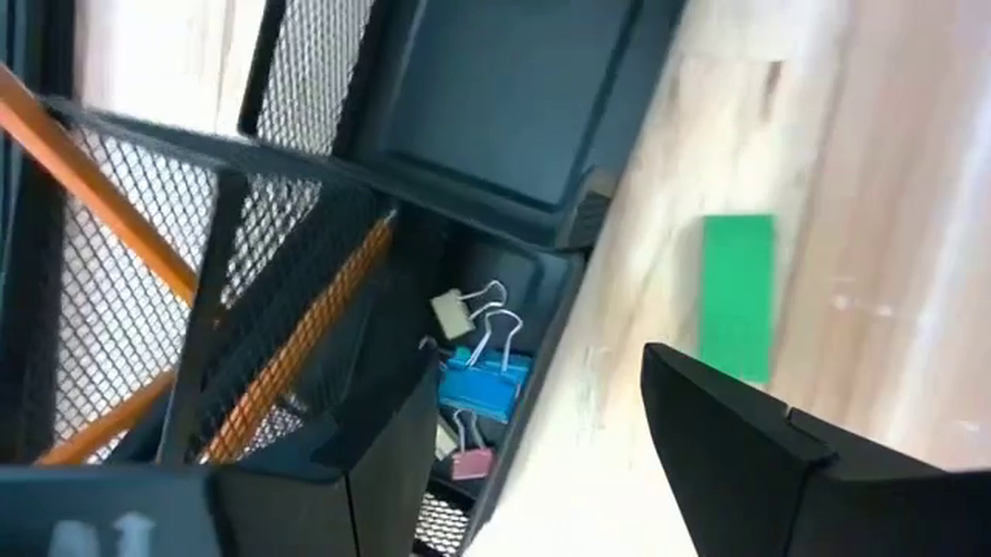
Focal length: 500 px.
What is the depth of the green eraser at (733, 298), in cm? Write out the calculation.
Real size ≈ 1.9 cm
Edge pixels: (702, 297), (771, 300)
Apparent size = √((771 − 702)² + (300 − 297)²) = 69 px
Distance = focal length × real size ÷ apparent size = 500 × 1.9 ÷ 69 = 13.8 cm
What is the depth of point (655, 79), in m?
0.151
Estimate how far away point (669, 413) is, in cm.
9.1
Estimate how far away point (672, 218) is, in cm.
15.5
